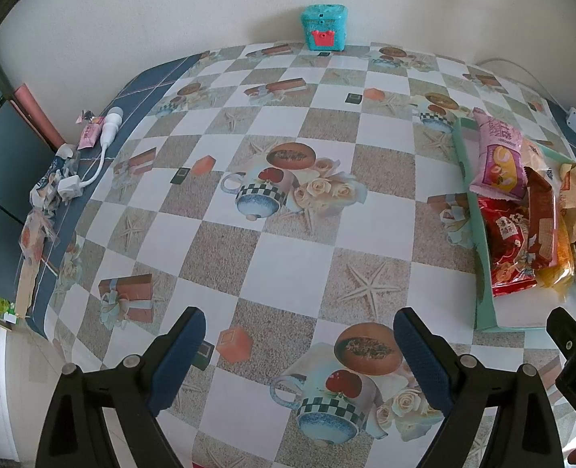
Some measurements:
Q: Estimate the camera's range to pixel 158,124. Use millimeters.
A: 343 mm
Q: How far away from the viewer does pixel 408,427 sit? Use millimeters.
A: 124 mm
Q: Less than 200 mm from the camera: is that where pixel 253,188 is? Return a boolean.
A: false
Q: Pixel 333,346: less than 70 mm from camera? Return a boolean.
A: false
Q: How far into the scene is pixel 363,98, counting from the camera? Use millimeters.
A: 281 mm
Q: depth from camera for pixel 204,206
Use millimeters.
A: 243 mm
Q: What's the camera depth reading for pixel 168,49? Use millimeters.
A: 472 mm
